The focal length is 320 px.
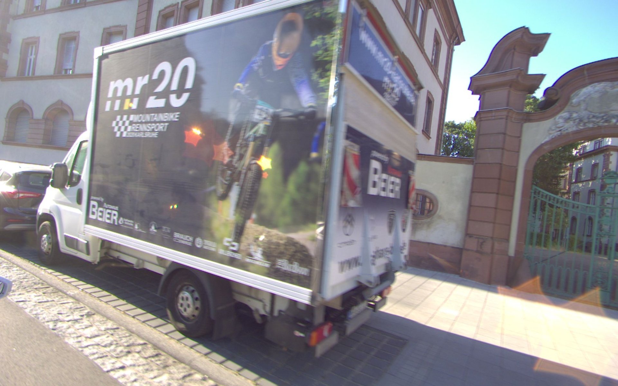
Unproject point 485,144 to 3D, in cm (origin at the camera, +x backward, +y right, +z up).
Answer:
(-807, 445, 139)

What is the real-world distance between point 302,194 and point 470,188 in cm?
732

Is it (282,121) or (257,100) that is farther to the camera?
(257,100)

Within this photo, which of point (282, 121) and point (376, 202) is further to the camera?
point (376, 202)

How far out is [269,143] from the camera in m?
2.55

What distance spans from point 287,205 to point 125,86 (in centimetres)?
262

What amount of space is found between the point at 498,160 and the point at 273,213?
7.35 meters

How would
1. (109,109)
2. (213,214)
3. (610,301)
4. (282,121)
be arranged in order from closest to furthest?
(282,121), (213,214), (109,109), (610,301)

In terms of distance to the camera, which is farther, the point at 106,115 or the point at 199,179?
the point at 106,115

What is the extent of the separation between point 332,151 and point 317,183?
0.81 ft

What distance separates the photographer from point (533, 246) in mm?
7830

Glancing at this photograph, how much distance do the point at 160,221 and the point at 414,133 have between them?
125 inches

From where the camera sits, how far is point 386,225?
330 centimetres

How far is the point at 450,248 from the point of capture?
8405 millimetres

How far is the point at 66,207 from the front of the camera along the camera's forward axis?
4706 mm

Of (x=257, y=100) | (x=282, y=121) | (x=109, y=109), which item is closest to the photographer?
(x=282, y=121)

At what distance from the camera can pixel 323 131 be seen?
91.1 inches

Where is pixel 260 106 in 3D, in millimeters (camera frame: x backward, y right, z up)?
(-2591, -405, 748)

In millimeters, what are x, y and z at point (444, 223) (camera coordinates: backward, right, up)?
(-8516, 3591, -553)

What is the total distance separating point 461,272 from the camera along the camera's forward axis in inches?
319

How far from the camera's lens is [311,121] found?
2.38 metres

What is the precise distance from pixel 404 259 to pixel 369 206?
1113 millimetres

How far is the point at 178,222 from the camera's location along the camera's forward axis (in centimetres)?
308
